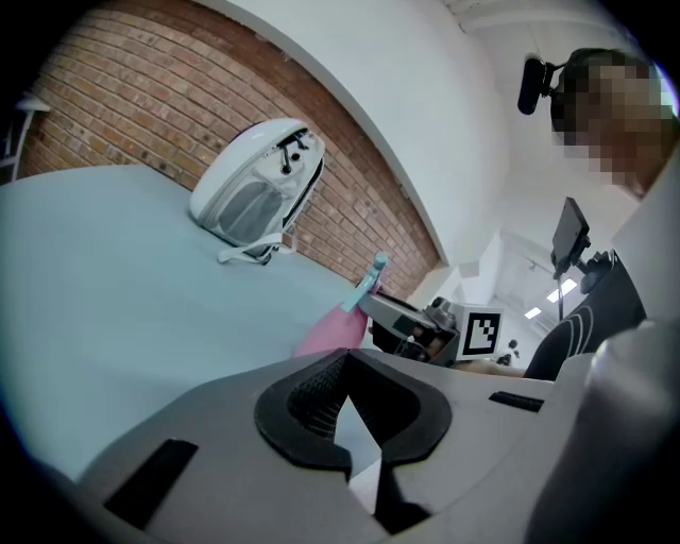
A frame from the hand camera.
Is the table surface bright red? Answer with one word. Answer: No
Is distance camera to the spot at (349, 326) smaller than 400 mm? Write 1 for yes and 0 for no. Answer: 1
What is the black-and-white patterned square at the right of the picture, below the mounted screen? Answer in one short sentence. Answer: It is a square printed marker, like a fiducial tag.
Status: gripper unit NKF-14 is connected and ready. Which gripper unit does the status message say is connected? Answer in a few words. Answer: NKF-14
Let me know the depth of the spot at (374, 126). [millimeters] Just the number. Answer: 542
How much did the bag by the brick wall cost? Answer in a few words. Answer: The photo can't tell that.
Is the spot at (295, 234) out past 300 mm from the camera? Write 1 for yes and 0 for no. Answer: 1
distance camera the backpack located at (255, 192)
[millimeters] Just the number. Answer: 321
